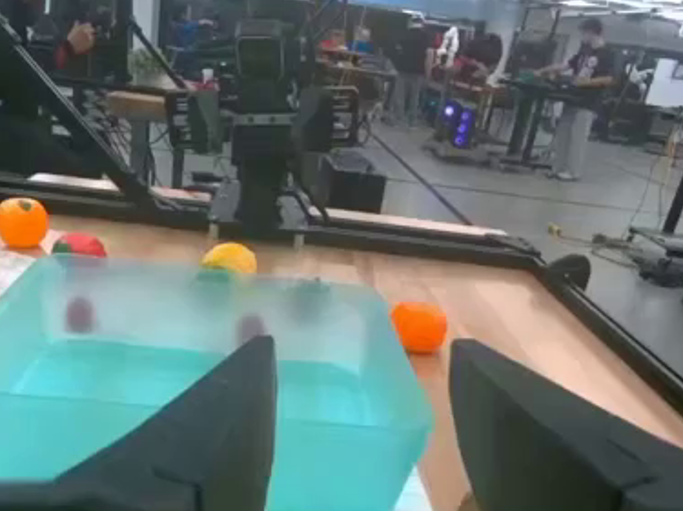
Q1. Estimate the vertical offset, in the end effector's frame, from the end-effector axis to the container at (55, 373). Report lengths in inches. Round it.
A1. 6 down

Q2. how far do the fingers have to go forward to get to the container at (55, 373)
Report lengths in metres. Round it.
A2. 0.26

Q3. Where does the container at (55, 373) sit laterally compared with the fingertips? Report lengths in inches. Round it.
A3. 7 to the left

